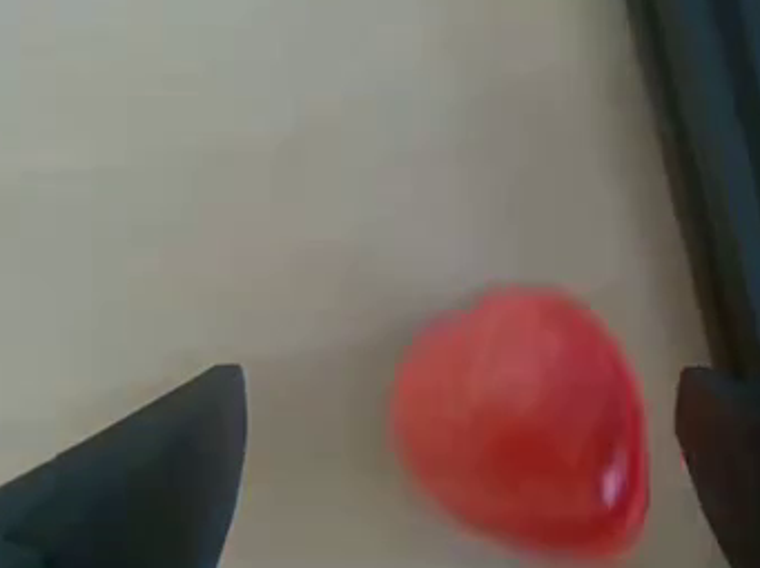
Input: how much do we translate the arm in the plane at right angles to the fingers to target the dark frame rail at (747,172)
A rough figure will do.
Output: 55 millimeters to the right / 27 millimeters up
